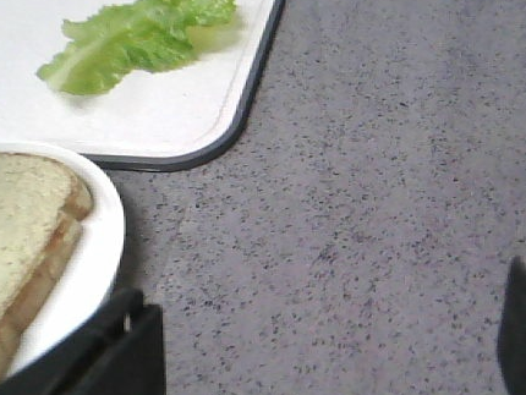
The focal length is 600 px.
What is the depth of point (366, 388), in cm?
26.7
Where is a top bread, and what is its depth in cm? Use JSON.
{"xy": [5, 210], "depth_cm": 30.6}
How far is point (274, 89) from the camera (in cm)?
42.2
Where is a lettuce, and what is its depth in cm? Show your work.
Position in the image: (143, 33)
Endpoints: (38, 76), (233, 1)
Size in the image = √((233 - 38)² + (76 - 1)²) = 209 px
True size ≈ 14.8 cm
Depth = focal length × true size / size in the image = 600 × 14.8 / 209 = 42.5 cm
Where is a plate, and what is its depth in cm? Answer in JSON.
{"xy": [83, 286], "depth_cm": 29.9}
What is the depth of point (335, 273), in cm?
31.0
